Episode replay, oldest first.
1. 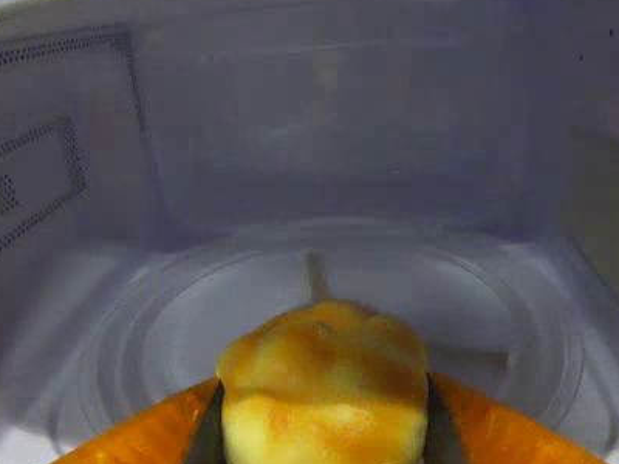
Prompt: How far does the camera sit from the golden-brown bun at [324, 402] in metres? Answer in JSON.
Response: {"result_m": 0.110}

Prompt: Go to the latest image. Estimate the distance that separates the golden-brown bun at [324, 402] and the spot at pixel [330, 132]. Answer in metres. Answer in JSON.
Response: {"result_m": 0.215}

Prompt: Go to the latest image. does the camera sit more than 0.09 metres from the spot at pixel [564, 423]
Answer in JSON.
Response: {"result": true}

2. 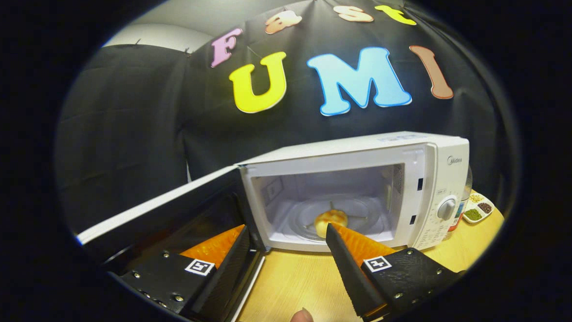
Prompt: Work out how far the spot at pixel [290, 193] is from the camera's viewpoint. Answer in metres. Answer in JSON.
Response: {"result_m": 0.462}

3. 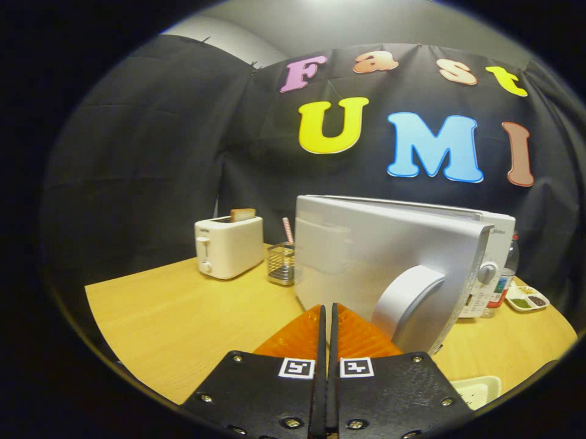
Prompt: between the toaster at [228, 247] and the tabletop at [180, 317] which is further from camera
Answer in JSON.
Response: {"result": "toaster"}

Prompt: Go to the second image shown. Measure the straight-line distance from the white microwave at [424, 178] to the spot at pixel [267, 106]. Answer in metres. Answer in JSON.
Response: {"result_m": 0.597}

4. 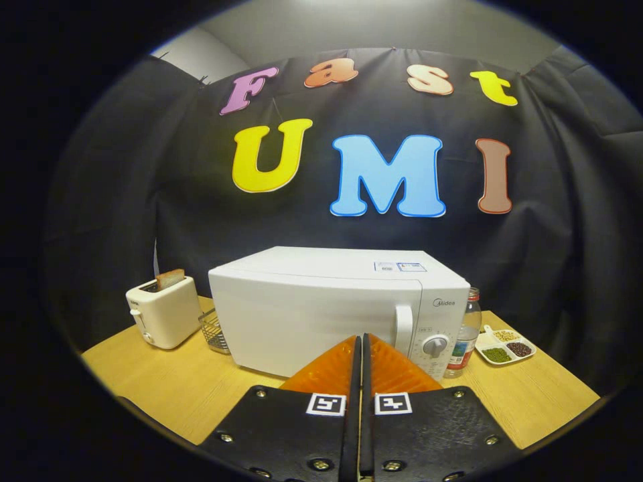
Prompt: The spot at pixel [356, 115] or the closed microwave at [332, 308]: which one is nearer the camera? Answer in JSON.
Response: {"result": "closed microwave at [332, 308]"}

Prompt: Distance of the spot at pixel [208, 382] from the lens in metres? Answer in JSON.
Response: {"result_m": 0.307}

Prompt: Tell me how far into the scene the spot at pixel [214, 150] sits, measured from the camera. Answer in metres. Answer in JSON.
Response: {"result_m": 0.745}

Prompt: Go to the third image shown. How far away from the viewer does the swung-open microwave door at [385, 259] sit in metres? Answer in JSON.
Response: {"result_m": 0.150}

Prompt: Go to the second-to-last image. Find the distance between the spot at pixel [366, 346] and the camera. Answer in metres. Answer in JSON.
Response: {"result_m": 0.077}

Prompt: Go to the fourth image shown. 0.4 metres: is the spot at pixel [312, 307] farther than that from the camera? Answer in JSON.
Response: {"result": false}

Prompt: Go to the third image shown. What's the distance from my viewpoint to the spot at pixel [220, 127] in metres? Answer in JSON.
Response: {"result_m": 0.932}

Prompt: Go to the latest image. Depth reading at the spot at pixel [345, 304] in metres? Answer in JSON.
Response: {"result_m": 0.272}

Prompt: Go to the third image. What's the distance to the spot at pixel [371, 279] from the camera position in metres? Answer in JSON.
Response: {"result_m": 0.164}

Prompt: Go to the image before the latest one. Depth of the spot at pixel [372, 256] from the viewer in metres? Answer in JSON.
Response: {"result_m": 0.166}

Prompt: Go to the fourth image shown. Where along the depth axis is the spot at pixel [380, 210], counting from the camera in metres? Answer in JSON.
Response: {"result_m": 0.606}

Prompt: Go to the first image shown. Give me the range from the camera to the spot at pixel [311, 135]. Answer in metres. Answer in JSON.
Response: {"result_m": 0.295}

